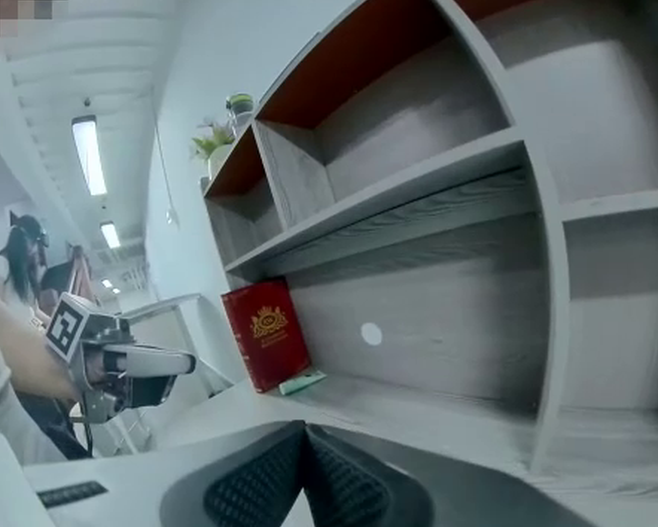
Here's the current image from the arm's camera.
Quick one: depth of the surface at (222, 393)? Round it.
0.53 meters.
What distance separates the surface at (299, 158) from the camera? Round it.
Maybe 0.39 meters.
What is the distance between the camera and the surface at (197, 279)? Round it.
Somewhere near 1.22 meters.
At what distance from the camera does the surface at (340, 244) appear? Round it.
Looks like 0.43 meters.
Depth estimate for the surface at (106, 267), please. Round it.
Close to 3.37 meters.
